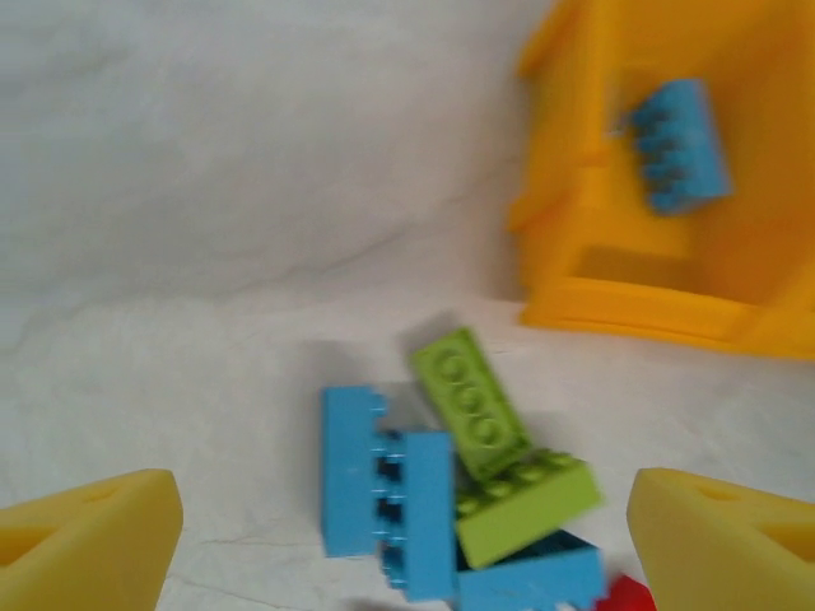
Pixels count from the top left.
- Can you estimate how long the blue lego at (685, 175) is?
- about 0.064 m
- Can you estimate how wide the lime green brick at (522, 505) actually is?
- about 0.029 m
- Measure the lime green brick at (522, 505) for me, longest side.
- about 0.063 m
